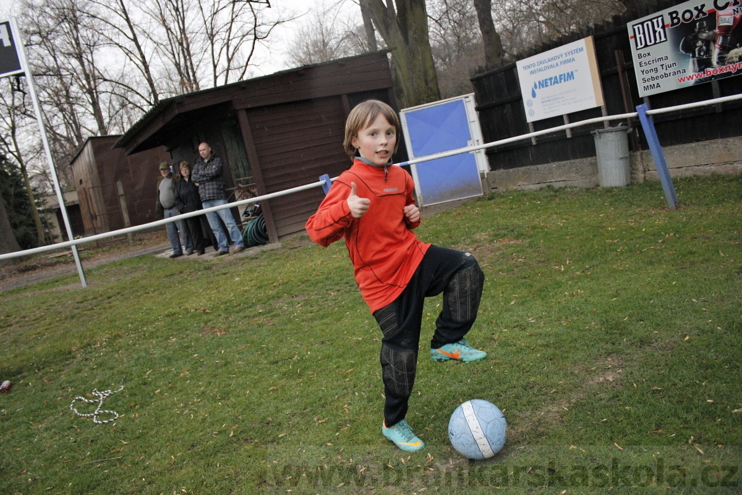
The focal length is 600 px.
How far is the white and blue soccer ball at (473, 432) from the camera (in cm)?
298.6
